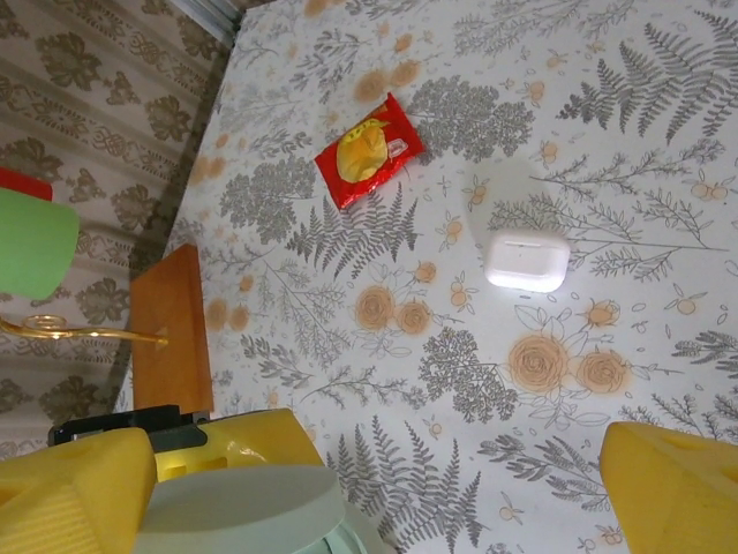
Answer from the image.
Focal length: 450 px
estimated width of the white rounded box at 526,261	57 mm
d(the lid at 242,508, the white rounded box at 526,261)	272 mm
